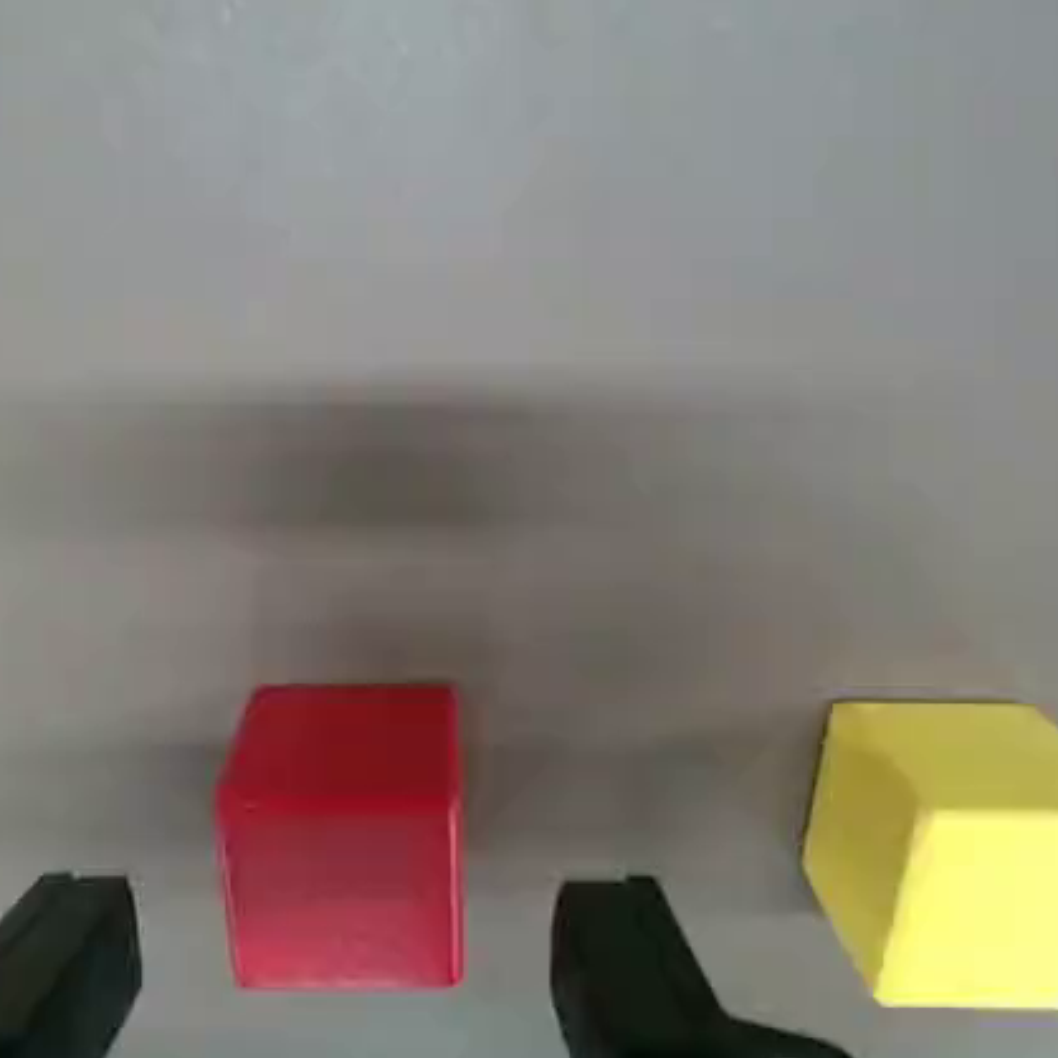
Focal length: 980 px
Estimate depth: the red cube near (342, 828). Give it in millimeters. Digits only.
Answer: 185
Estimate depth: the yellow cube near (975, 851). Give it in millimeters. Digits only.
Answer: 191
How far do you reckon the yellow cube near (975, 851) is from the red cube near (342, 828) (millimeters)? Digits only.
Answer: 124
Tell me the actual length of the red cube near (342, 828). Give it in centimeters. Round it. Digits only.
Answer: 7
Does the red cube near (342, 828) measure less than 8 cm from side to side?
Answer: Yep
